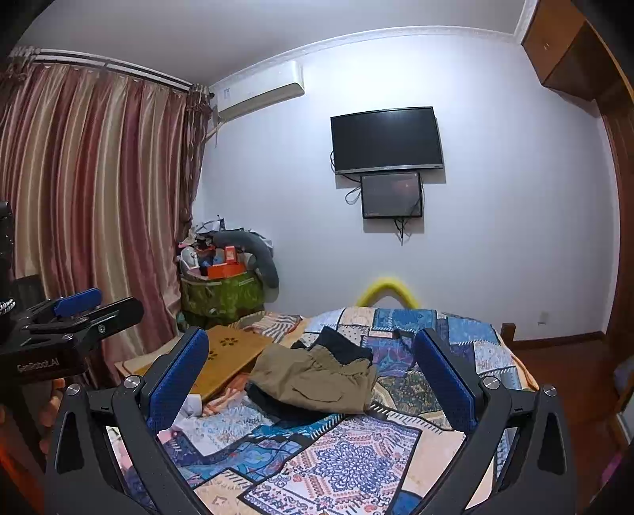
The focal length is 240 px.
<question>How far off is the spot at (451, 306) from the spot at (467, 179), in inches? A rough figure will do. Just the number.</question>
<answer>34</answer>
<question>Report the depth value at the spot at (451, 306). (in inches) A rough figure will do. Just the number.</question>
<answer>58</answer>
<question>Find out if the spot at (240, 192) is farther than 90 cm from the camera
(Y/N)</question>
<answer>Y</answer>
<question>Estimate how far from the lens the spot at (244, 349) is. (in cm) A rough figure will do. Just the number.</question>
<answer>90</answer>
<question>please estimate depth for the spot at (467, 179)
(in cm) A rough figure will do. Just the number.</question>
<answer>129</answer>
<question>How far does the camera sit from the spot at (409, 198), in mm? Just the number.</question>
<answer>1411</answer>
